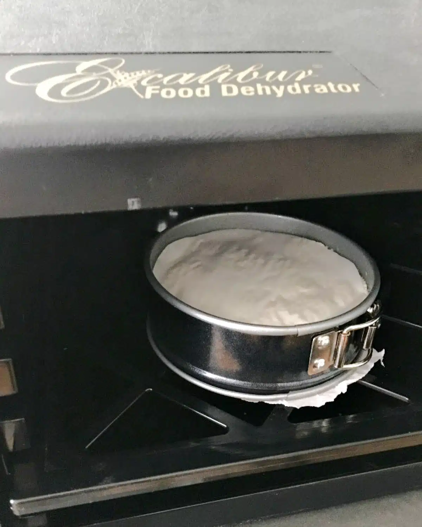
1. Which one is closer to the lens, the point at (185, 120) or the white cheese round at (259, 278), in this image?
the point at (185, 120)
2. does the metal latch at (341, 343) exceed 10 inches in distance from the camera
Yes
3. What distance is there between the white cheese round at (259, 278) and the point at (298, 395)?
Estimated: 4.2 inches.
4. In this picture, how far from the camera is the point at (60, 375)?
The depth is 24.0 inches.
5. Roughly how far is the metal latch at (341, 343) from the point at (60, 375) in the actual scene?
My estimate is 8.4 inches.
